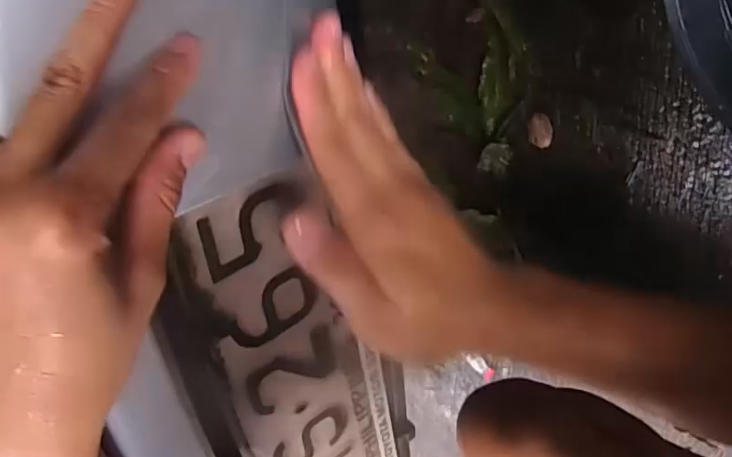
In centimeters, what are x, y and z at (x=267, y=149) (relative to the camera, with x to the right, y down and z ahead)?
(-4.7, -3.7, 26.7)

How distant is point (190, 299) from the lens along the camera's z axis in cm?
31.3

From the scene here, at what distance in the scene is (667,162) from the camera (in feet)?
1.993

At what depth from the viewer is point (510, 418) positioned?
1.997ft

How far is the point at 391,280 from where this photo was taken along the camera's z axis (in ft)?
0.869

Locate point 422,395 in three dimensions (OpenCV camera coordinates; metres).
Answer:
(0.117, 0.361, 1.181)

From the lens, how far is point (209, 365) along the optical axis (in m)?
0.333

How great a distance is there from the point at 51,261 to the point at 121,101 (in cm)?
6.2

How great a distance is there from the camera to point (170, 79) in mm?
197

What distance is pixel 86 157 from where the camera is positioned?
0.165m

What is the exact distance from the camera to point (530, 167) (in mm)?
755

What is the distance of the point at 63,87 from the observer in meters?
0.164

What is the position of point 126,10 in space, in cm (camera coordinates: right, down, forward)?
(-8.6, -7.6, 17.8)
